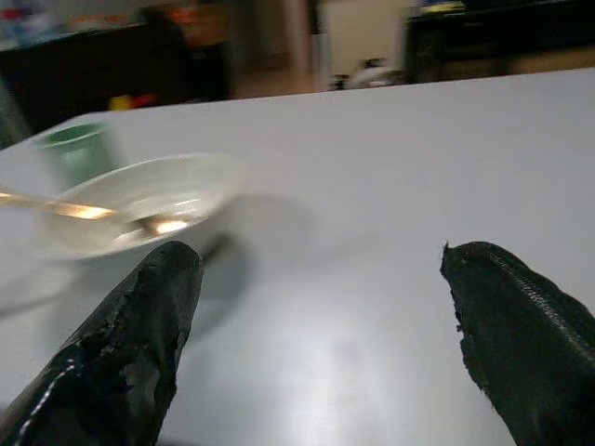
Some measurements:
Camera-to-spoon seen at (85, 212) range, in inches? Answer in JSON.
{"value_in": 11.7}
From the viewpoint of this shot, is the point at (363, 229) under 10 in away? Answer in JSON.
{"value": false}
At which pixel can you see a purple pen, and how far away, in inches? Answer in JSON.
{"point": null, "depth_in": null}
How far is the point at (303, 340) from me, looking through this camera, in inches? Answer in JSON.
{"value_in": 9.1}
